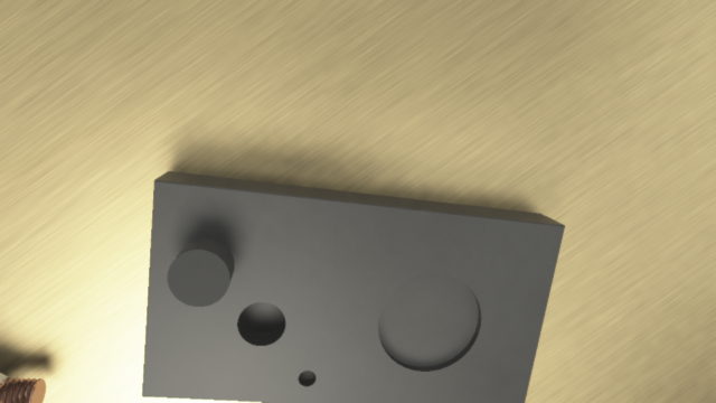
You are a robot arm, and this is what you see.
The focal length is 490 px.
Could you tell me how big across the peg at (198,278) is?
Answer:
2 cm
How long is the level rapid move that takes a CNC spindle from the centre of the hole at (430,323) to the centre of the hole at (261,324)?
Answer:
6 cm
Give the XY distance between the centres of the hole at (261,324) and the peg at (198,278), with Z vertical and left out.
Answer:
3 cm
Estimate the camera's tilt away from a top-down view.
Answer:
14°
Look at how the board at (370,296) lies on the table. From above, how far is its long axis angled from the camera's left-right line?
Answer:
8°
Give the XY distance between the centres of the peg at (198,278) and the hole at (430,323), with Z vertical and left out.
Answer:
9 cm
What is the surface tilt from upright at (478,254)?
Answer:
90°
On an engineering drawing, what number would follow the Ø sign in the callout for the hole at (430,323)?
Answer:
4 cm
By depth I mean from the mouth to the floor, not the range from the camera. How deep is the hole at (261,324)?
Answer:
1 cm
